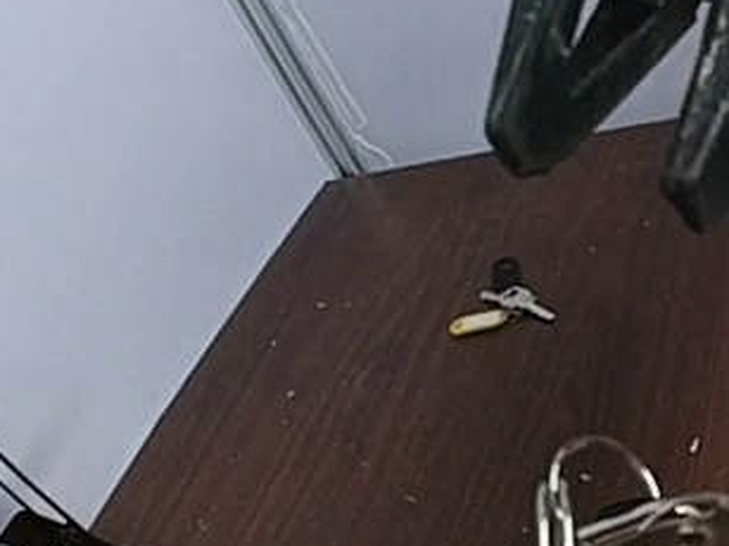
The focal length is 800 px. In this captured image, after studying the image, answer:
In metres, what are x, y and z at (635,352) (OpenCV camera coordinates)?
(0.181, 0.056, 0.516)

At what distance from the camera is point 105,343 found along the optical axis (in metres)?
0.742

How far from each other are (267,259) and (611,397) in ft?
1.632

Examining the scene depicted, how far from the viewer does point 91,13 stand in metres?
0.748

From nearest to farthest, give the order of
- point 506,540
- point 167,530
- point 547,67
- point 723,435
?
point 547,67 < point 723,435 < point 506,540 < point 167,530

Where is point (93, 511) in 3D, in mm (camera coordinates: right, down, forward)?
(-259, 223, 708)

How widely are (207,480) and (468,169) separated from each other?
0.407m

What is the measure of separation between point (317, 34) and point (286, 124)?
0.373 ft

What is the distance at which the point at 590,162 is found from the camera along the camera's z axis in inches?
28.13

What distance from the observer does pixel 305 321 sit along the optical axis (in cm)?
76.3

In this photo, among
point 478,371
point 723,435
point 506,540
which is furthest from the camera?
point 478,371

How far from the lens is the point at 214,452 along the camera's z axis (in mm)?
681

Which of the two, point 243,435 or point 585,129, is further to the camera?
point 243,435

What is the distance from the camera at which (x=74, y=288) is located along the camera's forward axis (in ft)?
2.365

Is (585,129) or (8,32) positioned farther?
(8,32)

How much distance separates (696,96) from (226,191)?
79.7 cm

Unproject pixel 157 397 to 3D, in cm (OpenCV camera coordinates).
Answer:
(-20.8, 12.4, 77.9)

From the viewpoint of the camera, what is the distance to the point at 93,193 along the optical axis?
744mm

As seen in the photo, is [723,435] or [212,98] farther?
[212,98]

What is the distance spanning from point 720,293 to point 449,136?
47.2 cm

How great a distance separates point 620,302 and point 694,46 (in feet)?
0.920

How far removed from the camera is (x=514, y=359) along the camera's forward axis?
57.6cm

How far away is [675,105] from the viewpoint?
710 mm
